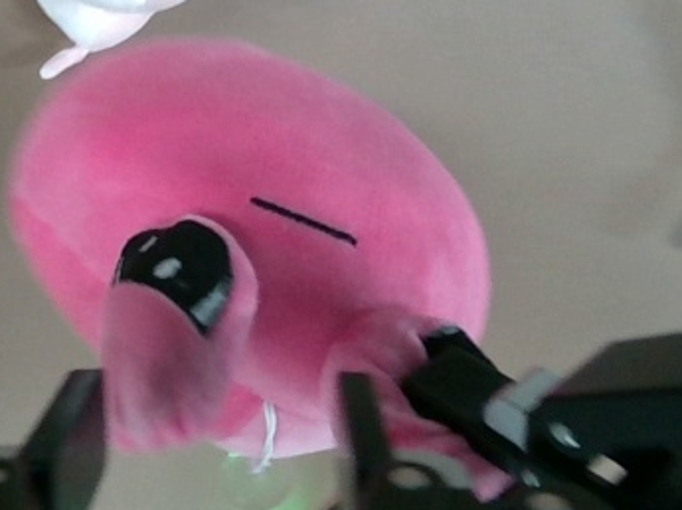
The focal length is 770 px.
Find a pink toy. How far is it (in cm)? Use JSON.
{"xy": [170, 147], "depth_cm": 24.4}
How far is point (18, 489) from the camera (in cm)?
11.4
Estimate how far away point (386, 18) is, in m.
0.607
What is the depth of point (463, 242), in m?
0.253
